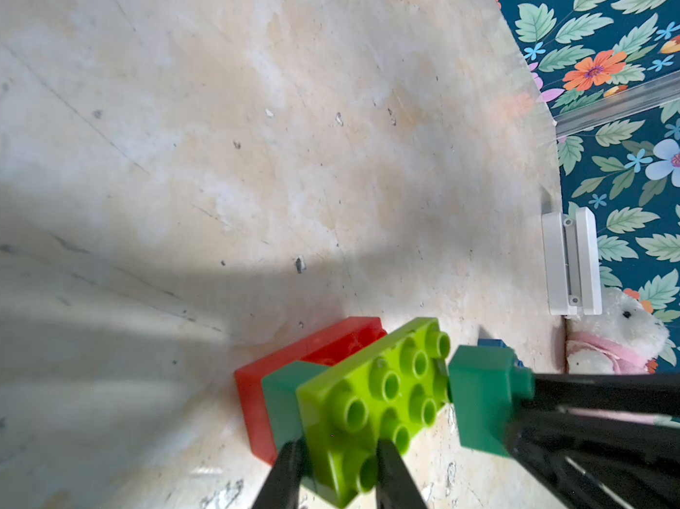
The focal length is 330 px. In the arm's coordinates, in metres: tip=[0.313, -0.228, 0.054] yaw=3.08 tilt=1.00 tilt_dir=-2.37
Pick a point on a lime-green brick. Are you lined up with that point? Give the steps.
Lime-green brick: at (377, 407)
Where the gripper would land if lowered vertically: (261, 430)
Gap right in the picture ≈ 0.001 m
Gap up in the picture ≈ 0.014 m
Picture right, in the arm's axes = (cos(yaw), sin(yaw)) = (cos(3.08), sin(3.08)) = (-0.998, 0.062)
Picture up, in the arm's axes = (-sin(yaw), cos(yaw)) = (-0.062, -0.998)
Move = gap right × picture right + gap up × picture up = 0.001 × (-0.998, 0.062) + 0.014 × (-0.062, -0.998) = (-0.002, -0.014) m
Goal = tip + move = (0.313, -0.228) + (-0.002, -0.014) = (0.311, -0.242) m
Length of the move = √((-0.002)² + (-0.014)²) = 0.014 m
Lined up (within 0.02 m)? 0.014 < 0.02, so yes
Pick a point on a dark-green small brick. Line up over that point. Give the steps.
Dark-green small brick: at (283, 398)
Where the gripper would land if lowered vertically: (261, 430)
Gap right in the picture ≈ -0.016 m (measured parallel to the ground, though from here the point appears right of the landing spot)
Gap up in the picture ≈ 0.016 m
Picture right, in the arm's axes = (cos(yaw), sin(yaw)) = (cos(3.08), sin(3.08)) = (-0.998, 0.062)
Picture up, in the arm's axes = (-sin(yaw), cos(yaw)) = (-0.062, -0.998)
Move = gap right × picture right + gap up × picture up = -0.016 × (-0.998, 0.062) + 0.016 × (-0.062, -0.998) = (0.015, -0.017) m
Goal = tip + move = (0.313, -0.228) + (0.015, -0.017) = (0.328, -0.245) m
Length of the move = √(0.015² + (-0.017)²) = 0.023 m
Lined up before the move (within 0.02 m)? 0.023 ≥ 0.02, so no
